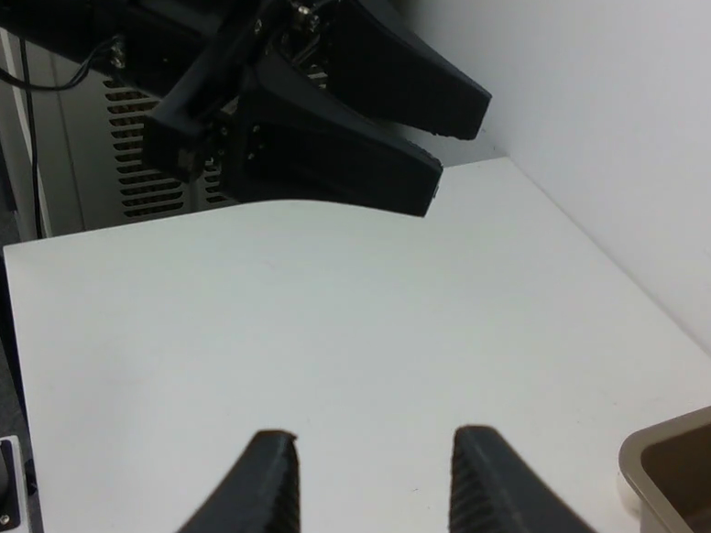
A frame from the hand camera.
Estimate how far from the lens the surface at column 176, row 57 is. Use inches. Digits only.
12.3
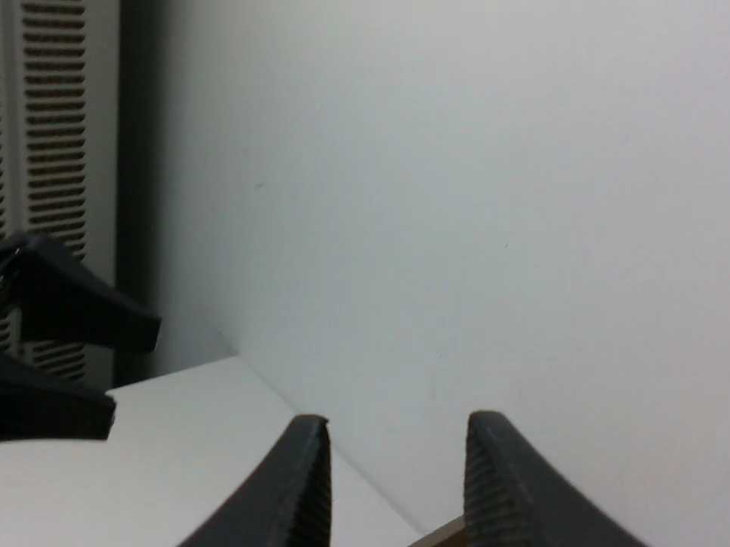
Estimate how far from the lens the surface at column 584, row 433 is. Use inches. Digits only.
24.5
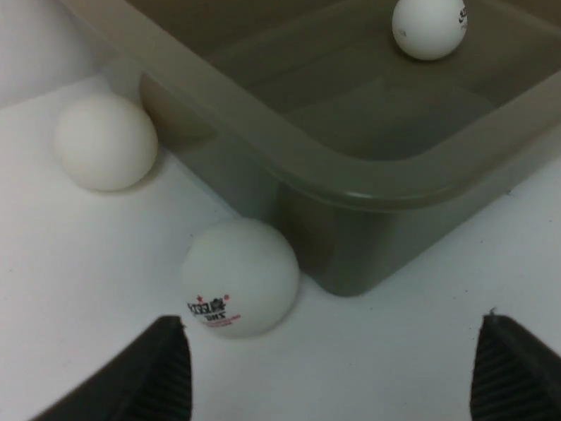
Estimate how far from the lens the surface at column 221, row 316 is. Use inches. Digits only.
8.1
